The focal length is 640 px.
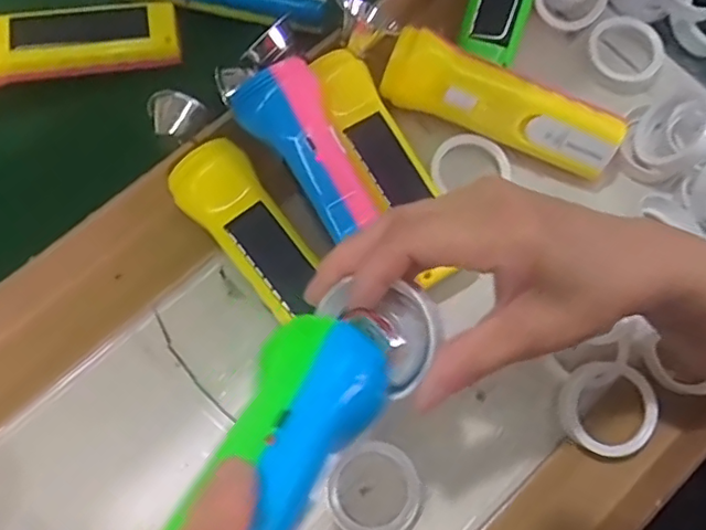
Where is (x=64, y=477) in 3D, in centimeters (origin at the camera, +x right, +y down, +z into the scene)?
(-16.9, 12.5, 37.5)

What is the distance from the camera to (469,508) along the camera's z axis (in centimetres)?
37.8

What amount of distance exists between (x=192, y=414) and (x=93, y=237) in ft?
0.409

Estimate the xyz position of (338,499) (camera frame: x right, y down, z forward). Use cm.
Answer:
(-0.9, 13.6, 36.9)

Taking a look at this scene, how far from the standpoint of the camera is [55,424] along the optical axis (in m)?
0.384

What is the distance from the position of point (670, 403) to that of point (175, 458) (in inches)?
11.75

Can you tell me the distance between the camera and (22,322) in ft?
1.305

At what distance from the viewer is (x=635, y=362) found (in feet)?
1.273

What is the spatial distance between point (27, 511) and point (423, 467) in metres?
0.230

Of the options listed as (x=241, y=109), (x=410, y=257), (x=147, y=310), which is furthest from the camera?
(x=147, y=310)

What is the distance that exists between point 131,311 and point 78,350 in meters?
0.042

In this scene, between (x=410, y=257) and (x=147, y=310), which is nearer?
(x=410, y=257)

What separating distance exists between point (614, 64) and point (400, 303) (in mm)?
269

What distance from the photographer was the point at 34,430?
38.2cm

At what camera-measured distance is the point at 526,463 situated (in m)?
0.383

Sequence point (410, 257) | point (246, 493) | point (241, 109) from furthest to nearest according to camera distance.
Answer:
1. point (241, 109)
2. point (410, 257)
3. point (246, 493)

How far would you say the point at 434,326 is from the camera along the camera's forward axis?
24.9 centimetres

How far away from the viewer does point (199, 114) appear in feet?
1.299

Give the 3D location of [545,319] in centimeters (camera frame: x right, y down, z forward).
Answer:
(7.4, 2.1, 24.6)

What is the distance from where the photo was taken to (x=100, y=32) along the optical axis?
0.438m

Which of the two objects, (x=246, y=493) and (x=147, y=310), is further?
(x=147, y=310)

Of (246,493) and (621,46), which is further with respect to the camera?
(621,46)

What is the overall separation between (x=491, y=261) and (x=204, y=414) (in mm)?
228
